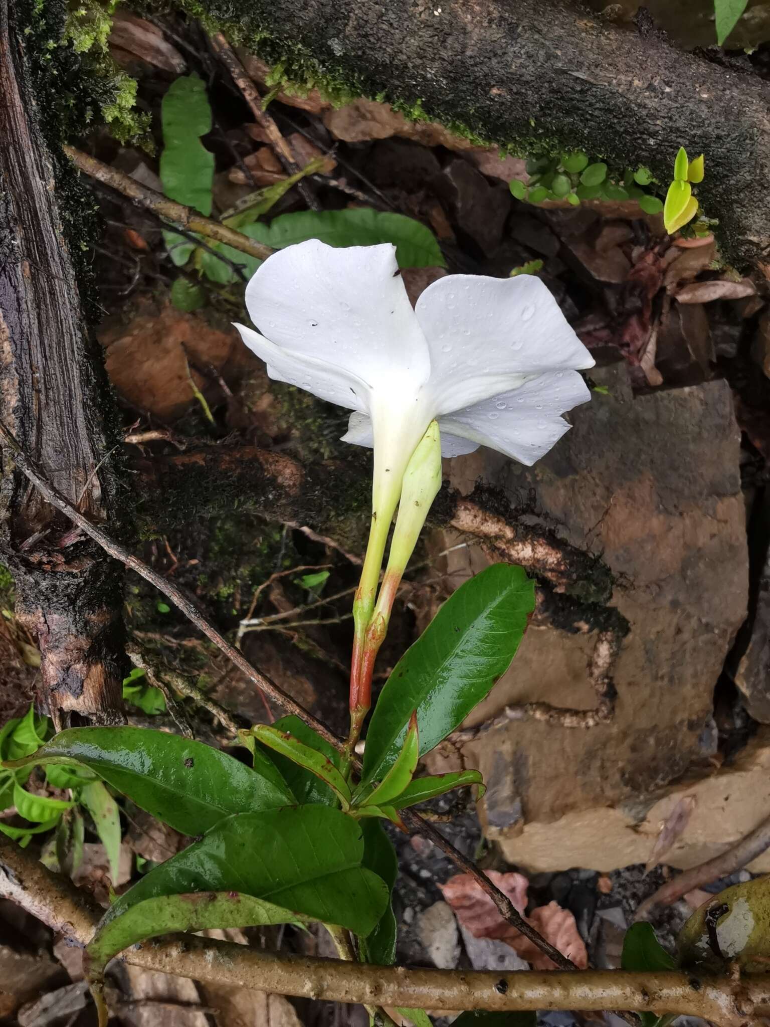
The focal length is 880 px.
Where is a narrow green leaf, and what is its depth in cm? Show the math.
Pixel: (275, 868)
Edges: (113, 903), (374, 874)
Size in the image = √((374 − 113)² + (903 − 874)²) = 263 px
Physical size ≈ 6.1 cm
Distance = focal length × physical size ÷ size in the image = 880 × 6.1 ÷ 263 = 20.4 cm
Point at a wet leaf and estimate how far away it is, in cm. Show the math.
Pixel: (168, 775)
Edges: (14, 764), (290, 801)
Size in the image = √((290 − 14)² + (801 − 764)²) = 278 px
Physical size ≈ 6.9 cm
Distance = focal length × physical size ÷ size in the image = 880 × 6.9 ÷ 278 = 21.8 cm
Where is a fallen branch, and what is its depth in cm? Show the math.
Pixel: (164, 205)
Edges: (64, 148), (265, 257)
Size in the image = √((265 − 64)² + (257 − 148)²) = 229 px
Physical size ≈ 7.8 cm
Distance = focal length × physical size ÷ size in the image = 880 × 7.8 ÷ 229 = 30.0 cm
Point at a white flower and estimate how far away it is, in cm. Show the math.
Pixel: (418, 353)
Edges: (248, 304), (584, 399)
Size in the image = √((584 − 248)² + (399 − 304)²) = 349 px
Physical size ≈ 9.0 cm
Distance = focal length × physical size ÷ size in the image = 880 × 9.0 ÷ 349 = 22.7 cm
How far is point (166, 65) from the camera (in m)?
0.32
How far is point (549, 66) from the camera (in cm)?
26.4
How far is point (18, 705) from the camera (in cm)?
32.4
